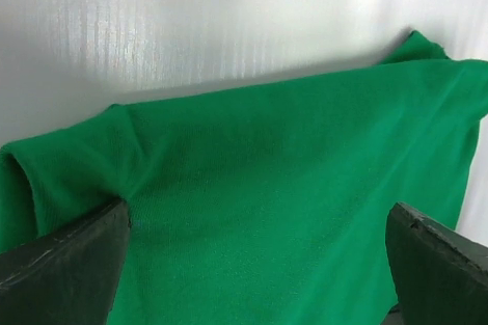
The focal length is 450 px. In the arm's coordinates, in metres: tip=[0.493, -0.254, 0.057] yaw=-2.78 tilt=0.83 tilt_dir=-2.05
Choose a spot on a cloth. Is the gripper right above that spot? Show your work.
Cloth: pixel (261, 171)
Going straight down, the gripper lands at: (218, 194)
Gap right in the picture ≈ 0.020 m
Gap up in the picture ≈ 0.004 m
Picture right, in the arm's axes = (cos(yaw), sin(yaw)) = (cos(-2.78), sin(-2.78)) = (-0.935, -0.354)
Picture up, in the arm's axes = (-sin(yaw), cos(yaw)) = (0.354, -0.935)
Move = gap right × picture right + gap up × picture up = 0.020 × (-0.935, -0.354) + 0.004 × (0.354, -0.935) = (-0.017, -0.011) m
New position = tip + move = (0.493, -0.254) + (-0.017, -0.011) = (0.476, -0.265) m
Length of the move = √((-0.017)² + (-0.011)²) = 0.02025 m
Lined up (within 0.02 m)? 0.02025 ≥ 0.02, so no
